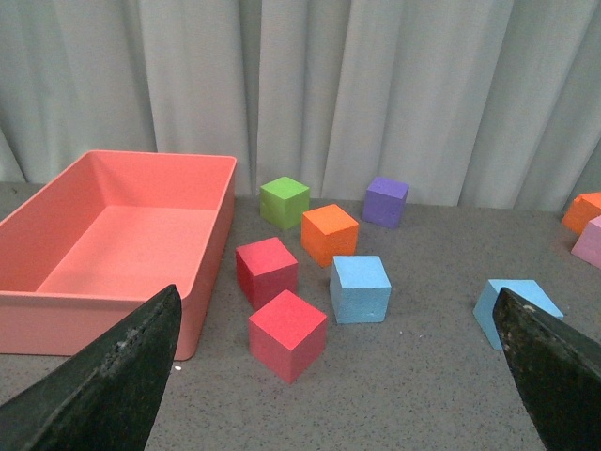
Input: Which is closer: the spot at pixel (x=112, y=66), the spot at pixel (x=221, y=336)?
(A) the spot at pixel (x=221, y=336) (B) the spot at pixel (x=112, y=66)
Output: A
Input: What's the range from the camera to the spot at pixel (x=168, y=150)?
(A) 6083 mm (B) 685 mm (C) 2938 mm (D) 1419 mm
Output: B
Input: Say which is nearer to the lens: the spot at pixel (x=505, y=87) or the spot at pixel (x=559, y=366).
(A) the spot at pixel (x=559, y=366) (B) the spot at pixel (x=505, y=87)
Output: A
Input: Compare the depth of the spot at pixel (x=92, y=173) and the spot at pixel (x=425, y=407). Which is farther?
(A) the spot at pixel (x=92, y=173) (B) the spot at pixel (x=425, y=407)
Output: A
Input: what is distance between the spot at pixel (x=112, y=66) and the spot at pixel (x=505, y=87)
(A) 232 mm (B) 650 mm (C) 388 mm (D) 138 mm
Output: B
